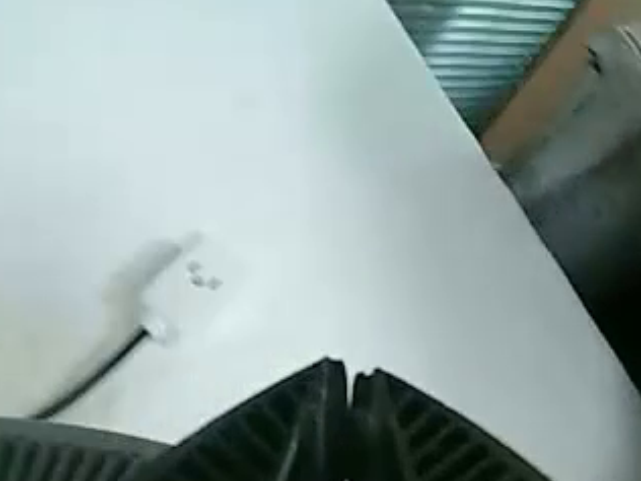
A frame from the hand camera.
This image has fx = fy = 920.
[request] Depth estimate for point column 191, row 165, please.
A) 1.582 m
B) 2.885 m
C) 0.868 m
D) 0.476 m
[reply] D
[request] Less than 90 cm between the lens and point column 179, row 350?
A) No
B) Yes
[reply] B
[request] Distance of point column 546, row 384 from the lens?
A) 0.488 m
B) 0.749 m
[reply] A
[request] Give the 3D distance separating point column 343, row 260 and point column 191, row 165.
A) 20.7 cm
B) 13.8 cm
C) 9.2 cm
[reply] C
